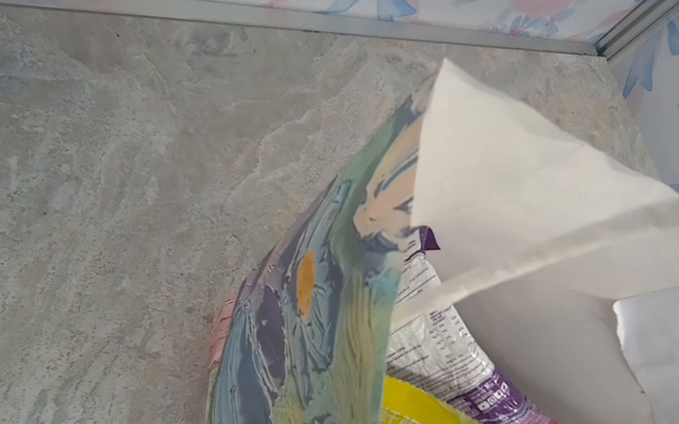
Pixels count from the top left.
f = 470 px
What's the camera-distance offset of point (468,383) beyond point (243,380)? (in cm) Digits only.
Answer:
3.8
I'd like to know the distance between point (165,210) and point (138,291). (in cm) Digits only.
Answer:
6.1
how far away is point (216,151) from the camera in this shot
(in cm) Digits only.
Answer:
39.6
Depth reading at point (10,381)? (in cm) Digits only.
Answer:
27.6
